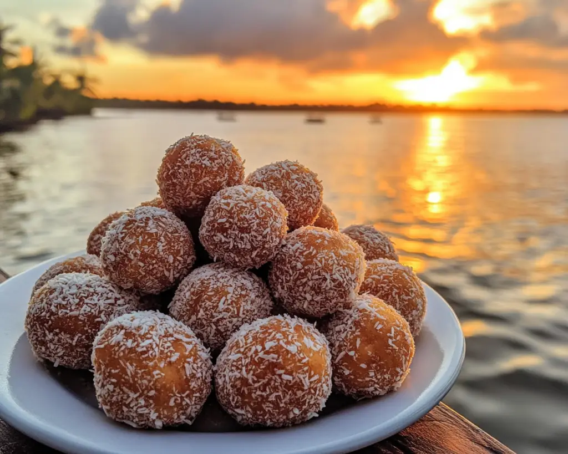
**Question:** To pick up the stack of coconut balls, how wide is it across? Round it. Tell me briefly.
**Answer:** Close to 14 cm.

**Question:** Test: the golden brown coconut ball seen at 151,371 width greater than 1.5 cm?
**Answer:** Yep

